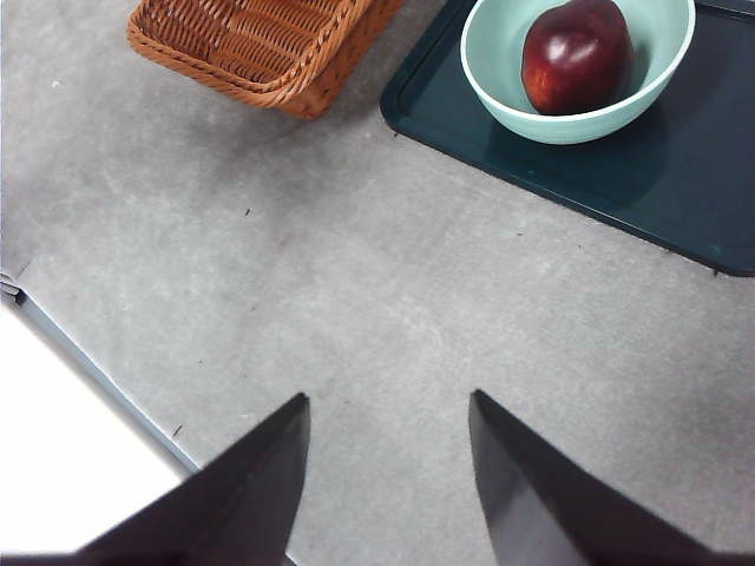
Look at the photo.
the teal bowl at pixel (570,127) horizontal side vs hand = right
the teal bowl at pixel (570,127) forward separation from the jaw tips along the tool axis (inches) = 7
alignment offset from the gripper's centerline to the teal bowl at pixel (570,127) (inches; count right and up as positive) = 4, 2
